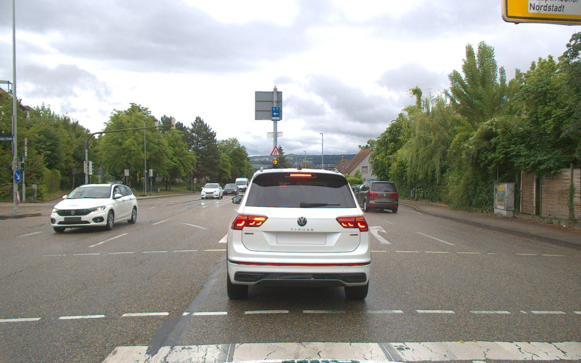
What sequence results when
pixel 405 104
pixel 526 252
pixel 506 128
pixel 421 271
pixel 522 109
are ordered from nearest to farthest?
pixel 421 271 → pixel 526 252 → pixel 506 128 → pixel 522 109 → pixel 405 104

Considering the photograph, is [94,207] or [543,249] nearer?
[543,249]

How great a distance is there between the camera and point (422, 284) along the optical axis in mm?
7393

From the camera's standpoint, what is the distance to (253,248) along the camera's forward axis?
560 centimetres

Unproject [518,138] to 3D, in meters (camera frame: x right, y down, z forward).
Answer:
(9.18, -1.55, 20.09)

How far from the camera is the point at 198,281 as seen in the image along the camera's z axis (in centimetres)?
748

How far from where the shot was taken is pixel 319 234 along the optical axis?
5595 mm

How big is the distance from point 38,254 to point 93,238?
2918 mm

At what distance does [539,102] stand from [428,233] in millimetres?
7975

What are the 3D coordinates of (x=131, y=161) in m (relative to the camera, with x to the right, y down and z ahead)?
(-19.22, -1.85, 57.28)

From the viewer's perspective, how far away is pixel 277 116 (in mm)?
35600

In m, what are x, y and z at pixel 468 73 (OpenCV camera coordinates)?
(8.40, -4.84, 23.71)

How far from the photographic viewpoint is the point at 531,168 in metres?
18.4

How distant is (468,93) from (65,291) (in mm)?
21894

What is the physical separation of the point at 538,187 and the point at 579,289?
43.2 ft

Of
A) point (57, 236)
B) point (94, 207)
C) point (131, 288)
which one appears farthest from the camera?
point (94, 207)

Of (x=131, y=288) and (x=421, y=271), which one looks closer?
(x=131, y=288)

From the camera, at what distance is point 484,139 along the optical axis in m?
21.2

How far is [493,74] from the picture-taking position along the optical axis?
23.7 metres

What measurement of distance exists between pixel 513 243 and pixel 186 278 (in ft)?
30.5

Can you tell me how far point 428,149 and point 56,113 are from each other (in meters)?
42.6

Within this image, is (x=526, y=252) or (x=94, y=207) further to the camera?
(x=94, y=207)

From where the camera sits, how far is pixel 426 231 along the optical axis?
15851 mm
